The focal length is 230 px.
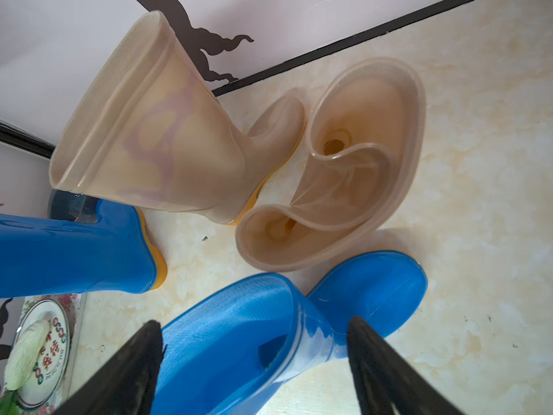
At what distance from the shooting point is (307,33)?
17.61 inches

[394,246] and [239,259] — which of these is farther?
[239,259]

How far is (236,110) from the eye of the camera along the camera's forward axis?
0.475m

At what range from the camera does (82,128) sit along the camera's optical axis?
0.194 metres

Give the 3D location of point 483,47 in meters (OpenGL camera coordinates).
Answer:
(0.300, 0.218, -0.363)

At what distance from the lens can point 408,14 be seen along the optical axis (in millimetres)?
431

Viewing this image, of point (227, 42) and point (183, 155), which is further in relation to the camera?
point (227, 42)

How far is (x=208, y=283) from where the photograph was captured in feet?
1.353

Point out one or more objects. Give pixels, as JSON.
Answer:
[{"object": "folded-in shaft", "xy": [344, 172]}]

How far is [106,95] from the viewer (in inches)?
7.21

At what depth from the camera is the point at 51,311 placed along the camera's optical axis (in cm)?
49.5

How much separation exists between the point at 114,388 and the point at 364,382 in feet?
0.269

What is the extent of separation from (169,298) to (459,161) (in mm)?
510

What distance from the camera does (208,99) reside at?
0.818 feet

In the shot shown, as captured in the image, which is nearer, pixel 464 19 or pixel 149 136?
pixel 149 136

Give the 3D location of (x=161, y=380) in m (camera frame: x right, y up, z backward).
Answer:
(-0.080, -0.112, -0.158)

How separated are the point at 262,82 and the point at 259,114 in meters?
0.070

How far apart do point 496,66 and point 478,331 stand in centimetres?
33.2
